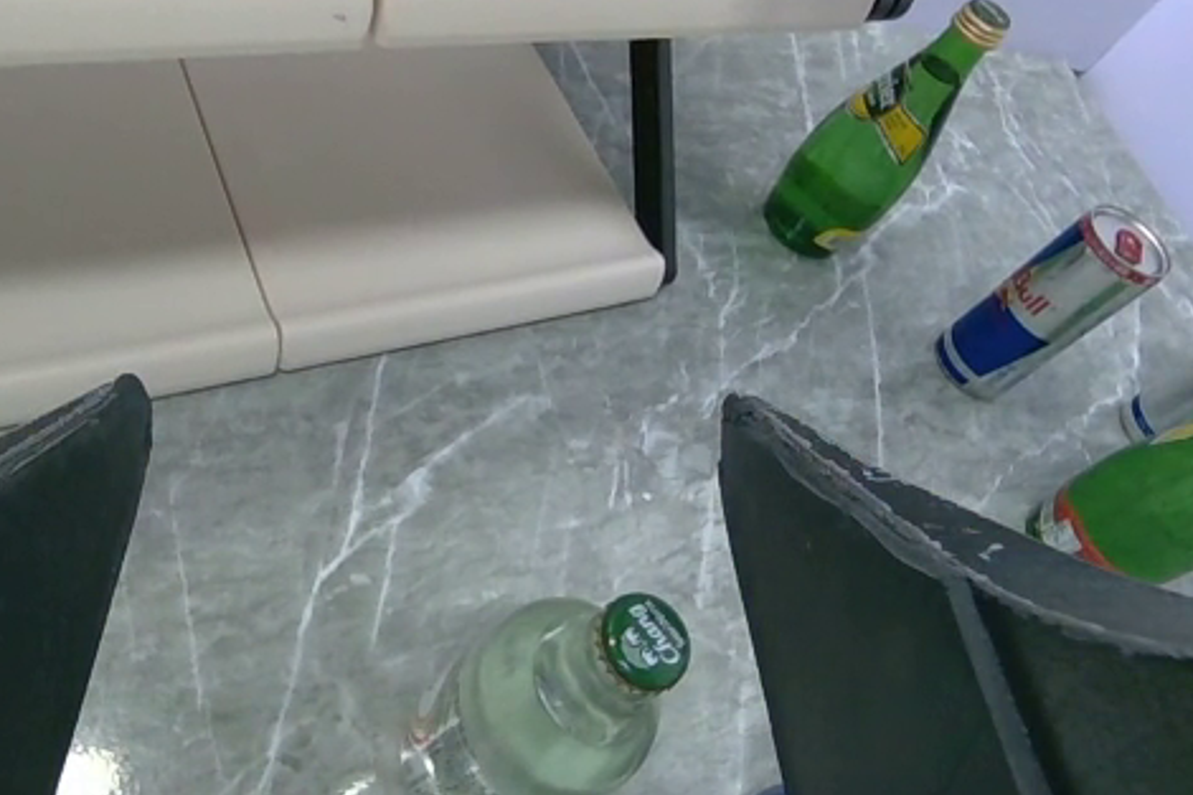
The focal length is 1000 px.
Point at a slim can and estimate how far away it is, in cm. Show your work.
Position in the image: (1110, 260)
Endpoints: (945, 374), (1147, 229)
Apparent size = sqrt((1147 - 945)**2 + (374 - 229)**2) = 249 px
Physical size ~ 14.0 cm
Distance = focal length * physical size / apparent size = 1000 * 14.0 / 249 = 56.2 cm
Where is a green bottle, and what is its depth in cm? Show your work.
Position in the image: (861, 158)
Endpoints: (785, 241), (997, 8)
Apparent size = sqrt((997 - 785)**2 + (241 - 8)**2) = 315 px
Physical size ~ 18.6 cm
Distance = focal length * physical size / apparent size = 1000 * 18.6 / 315 = 59.0 cm
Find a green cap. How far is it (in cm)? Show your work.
Position in the image: (640, 628)
Endpoints: (645, 595), (645, 692)
Apparent size = 692 - 595 = 97 px
Physical size ~ 2.6 cm
Distance = focal length * physical size / apparent size = 1000 * 2.6 / 97 = 26.8 cm
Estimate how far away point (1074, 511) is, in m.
0.54
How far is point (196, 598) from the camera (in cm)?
40.9
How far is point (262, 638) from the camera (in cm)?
40.8
